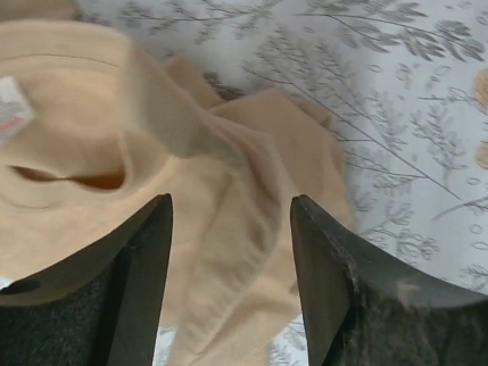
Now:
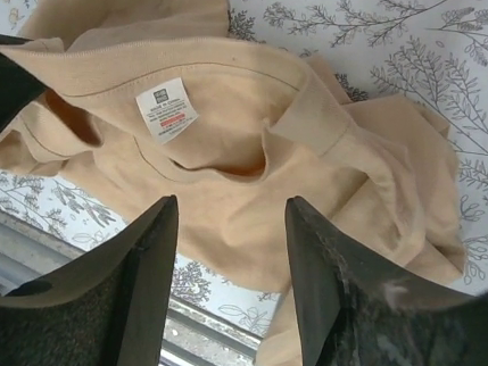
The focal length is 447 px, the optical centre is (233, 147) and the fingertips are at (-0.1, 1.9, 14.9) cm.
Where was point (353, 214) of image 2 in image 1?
[227, 217]
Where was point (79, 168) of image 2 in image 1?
out of view
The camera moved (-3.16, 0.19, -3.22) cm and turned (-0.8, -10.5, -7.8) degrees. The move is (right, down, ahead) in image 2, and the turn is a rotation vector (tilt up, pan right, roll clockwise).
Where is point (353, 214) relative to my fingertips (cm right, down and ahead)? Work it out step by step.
In image 1: (227, 217)
Lens distortion: small
Corrected for the turn = (227, 217) rotated by (0.8, 10.5, 7.8) degrees = (300, 216)
Shift in x = 300 − 353 = -53 px
Pixels from centre = 300 − 233 = 67 px
Depth = (focal length × move right − pixels from centre × move ahead) ÷ shift = (447 × (-3.16) − 67 × (-3.22)) ÷ (-53) = (-1412.52 − (-215.74)) ÷ (-53) = -1196.78 ÷ (-53) = 22.6 cm
Right of the camera = (x − centre x) × depth ÷ focal length = (353 − 233) × 22.6 ÷ 447 = 6.1 cm
Down from the camera = (y − centre y) × depth ÷ focal length = (214 − 147) × 22.6 ÷ 447 = 3.4 cm
Offset = (right, down, depth) − fingertips = (6.1, 3.4, 22.6) − (-0.1, 1.9, 14.9) = (6.2, 1.5, 7.7) cm
If I closed now, would that point be between the fingertips? no
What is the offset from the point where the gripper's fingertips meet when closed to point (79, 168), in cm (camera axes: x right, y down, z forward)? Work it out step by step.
In image 1: out of view, so can't triangulate
Depth ≈ 33.9 cm
Right of the camera = (x − centre x) × depth ÷ focal length = (79 − 233) × 33.9 ÷ 447 = -11.7 cm
Down from the camera = (y − centre y) × depth ÷ focal length = (168 − 147) × 33.9 ÷ 447 = 1.6 cm
Offset = (right, down, depth) − fingertips = (-11.7, 1.6, 33.9) − (-0.1, 1.9, 14.9) = (-11.6, -0.3, 19.0) cm
If I closed now, would that point be between the fingertips? no
